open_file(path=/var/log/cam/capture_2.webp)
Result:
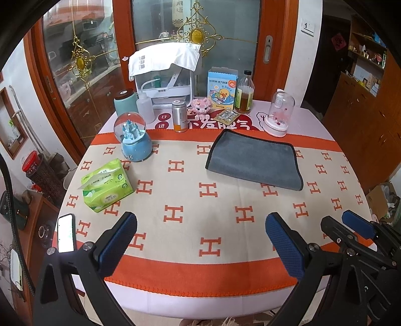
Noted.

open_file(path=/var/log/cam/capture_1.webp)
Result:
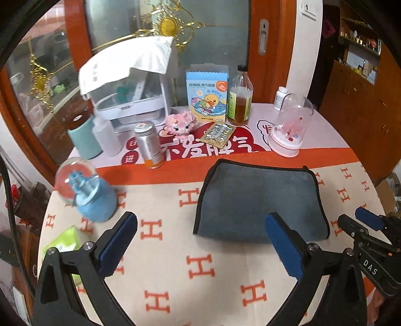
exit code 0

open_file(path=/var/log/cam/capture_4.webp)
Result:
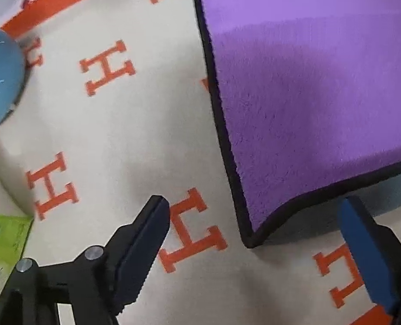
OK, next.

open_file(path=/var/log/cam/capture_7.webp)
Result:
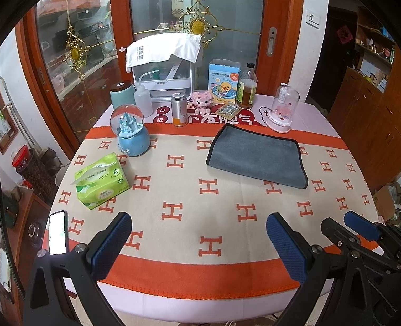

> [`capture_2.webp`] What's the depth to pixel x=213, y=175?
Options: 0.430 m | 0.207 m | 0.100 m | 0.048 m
0.430 m
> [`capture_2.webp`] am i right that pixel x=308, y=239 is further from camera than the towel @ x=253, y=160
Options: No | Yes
No
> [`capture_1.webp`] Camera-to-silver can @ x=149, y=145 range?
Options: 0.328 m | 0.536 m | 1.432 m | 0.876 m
0.328 m
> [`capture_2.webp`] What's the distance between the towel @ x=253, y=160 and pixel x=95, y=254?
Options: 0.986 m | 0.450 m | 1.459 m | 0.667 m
0.450 m
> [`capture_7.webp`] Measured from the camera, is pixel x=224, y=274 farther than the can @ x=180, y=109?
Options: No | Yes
No
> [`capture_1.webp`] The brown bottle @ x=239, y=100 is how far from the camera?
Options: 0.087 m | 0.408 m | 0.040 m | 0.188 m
0.408 m
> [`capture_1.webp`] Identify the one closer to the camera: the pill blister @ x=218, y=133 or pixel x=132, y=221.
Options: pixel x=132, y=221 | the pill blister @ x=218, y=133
pixel x=132, y=221
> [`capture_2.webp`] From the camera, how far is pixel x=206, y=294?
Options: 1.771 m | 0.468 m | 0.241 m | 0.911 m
0.241 m
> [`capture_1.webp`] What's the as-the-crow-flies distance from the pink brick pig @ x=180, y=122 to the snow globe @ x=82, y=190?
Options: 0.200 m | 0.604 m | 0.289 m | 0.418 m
0.289 m
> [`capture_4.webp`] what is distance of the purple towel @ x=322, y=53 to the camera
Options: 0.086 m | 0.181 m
0.181 m
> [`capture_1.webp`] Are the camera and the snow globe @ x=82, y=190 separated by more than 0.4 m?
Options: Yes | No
No
